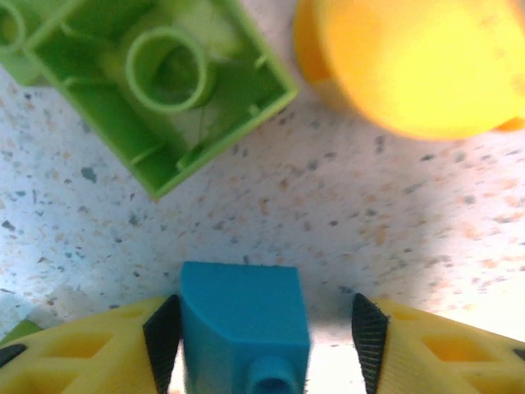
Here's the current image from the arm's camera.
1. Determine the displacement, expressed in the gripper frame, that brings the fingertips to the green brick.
21 mm left, then 63 mm up, then 5 mm back.
